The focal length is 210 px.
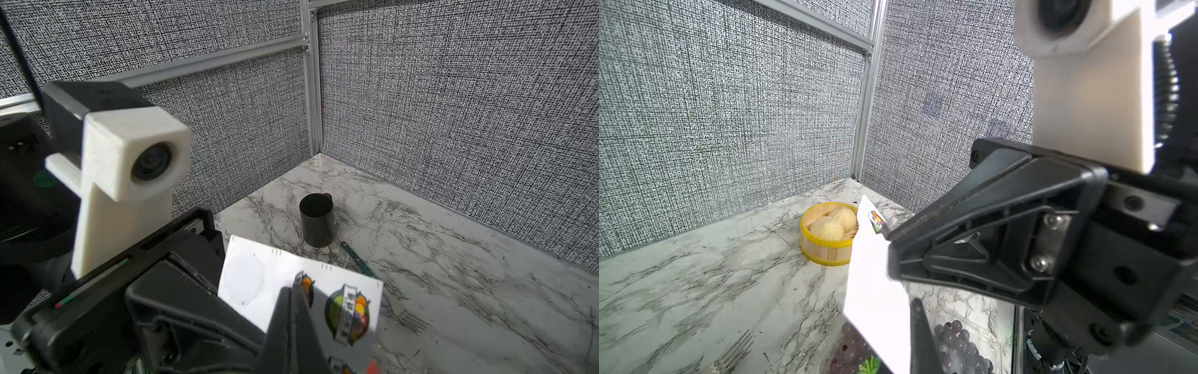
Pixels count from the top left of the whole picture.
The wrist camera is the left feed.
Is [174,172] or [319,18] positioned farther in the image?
[319,18]

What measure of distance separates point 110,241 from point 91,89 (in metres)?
0.064

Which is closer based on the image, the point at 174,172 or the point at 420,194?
the point at 174,172

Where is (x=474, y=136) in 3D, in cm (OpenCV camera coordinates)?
(42.9, -10.0, 49.3)

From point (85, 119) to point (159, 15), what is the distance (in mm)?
582

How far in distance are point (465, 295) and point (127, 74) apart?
827 mm

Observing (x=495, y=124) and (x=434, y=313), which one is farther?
(x=495, y=124)

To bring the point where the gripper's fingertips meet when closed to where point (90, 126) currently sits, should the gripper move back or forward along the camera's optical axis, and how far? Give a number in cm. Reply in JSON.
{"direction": "back", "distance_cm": 2.4}

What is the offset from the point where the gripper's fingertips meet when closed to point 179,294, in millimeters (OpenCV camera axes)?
(-54, 0, 5)

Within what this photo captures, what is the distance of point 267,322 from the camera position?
0.309 ft

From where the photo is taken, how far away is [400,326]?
1.233ft

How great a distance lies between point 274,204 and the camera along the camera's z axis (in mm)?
680

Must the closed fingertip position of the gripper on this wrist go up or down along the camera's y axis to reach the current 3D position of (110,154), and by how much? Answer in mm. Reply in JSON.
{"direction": "up", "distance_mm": 59}

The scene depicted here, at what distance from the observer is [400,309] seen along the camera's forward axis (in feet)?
1.303

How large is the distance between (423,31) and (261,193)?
0.610 m

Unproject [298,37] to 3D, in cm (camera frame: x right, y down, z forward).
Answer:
(2.3, -44.6, 69.7)

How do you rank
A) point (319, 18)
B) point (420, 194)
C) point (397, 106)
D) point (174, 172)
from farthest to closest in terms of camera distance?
point (319, 18), point (420, 194), point (397, 106), point (174, 172)

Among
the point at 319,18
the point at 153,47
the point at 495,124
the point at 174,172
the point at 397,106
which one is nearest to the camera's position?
the point at 174,172

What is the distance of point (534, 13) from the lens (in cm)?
35.8

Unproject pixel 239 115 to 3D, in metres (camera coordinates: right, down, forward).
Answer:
(-0.173, -0.202, 0.686)

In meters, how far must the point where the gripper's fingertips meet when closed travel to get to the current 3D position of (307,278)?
0.011

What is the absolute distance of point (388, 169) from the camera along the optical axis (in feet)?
2.334

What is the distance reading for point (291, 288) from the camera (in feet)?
0.303

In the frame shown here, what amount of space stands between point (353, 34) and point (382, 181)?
43.6cm

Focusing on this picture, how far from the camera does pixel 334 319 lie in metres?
0.092

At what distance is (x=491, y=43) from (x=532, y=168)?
0.825ft

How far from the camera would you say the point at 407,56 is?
53.7cm
